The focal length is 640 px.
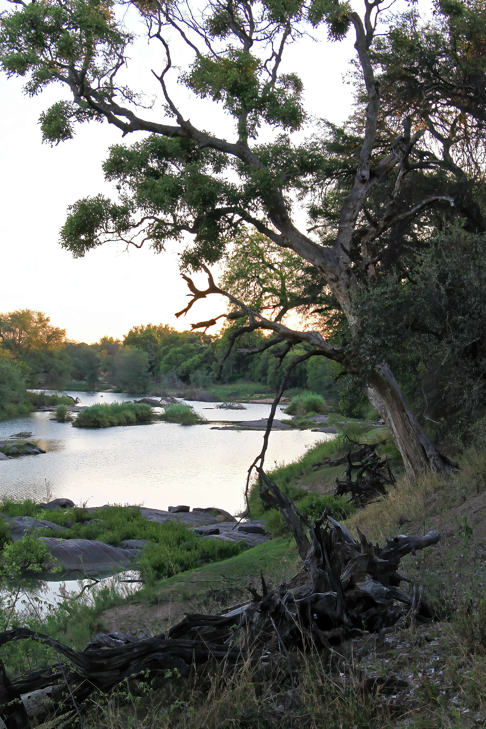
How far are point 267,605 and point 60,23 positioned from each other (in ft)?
37.7

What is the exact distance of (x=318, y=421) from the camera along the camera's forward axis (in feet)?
154

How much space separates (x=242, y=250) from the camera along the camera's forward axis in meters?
23.9

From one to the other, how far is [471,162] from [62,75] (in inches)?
373

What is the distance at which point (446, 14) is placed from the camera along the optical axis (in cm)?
1375

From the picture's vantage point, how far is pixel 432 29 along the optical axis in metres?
14.5

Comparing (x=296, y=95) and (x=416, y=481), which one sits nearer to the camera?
(x=416, y=481)

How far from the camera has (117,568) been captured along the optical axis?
13.8m

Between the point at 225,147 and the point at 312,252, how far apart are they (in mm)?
2869

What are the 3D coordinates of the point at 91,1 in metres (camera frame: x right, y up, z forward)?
(-3.02, 7.24, 12.17)

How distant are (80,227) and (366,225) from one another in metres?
5.79

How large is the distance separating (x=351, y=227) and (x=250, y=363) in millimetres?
53721

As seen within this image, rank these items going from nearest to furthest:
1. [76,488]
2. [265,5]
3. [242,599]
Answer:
[242,599] < [265,5] < [76,488]

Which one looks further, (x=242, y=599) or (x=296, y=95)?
(x=296, y=95)

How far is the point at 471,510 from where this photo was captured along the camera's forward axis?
8543 millimetres

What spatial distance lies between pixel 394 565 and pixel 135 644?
216 cm

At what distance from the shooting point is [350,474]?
48.0 ft

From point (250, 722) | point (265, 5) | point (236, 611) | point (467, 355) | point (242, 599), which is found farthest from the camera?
point (265, 5)

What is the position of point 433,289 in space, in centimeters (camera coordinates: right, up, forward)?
(302, 120, 1031)

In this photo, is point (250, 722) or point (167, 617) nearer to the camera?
point (250, 722)

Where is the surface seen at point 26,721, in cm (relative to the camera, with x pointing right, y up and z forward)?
(-122, -200, 373)

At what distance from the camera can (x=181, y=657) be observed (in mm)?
4112

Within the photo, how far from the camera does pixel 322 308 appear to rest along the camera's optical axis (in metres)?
18.8
